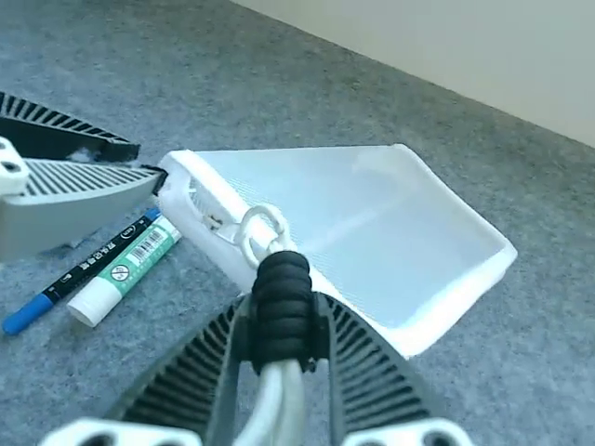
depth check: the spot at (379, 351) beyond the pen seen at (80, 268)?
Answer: No
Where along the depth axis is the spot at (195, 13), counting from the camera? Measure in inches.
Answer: 20.8
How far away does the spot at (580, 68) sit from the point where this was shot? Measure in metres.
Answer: 0.395
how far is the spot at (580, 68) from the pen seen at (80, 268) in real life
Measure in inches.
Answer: 17.8
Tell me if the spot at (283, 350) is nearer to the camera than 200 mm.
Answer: Yes
